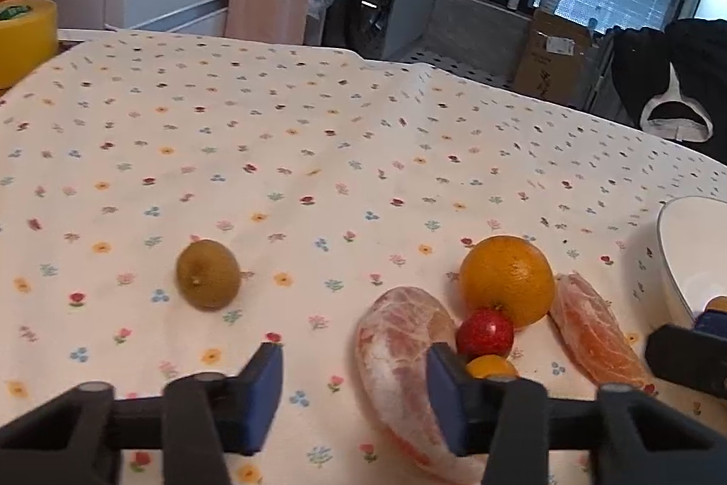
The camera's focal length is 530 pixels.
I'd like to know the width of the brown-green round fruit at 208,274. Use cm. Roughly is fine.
That'd be about 3 cm.
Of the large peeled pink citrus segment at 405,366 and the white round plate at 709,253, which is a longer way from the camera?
The white round plate is more distant.
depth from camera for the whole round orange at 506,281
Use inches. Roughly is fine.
About 8 in.
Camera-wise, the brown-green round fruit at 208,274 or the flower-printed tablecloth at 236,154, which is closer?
The closer one is the brown-green round fruit.
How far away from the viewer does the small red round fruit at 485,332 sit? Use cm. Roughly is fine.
It's 20 cm away.
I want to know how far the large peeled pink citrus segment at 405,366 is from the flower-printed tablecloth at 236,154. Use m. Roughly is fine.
roughly 0.17 m
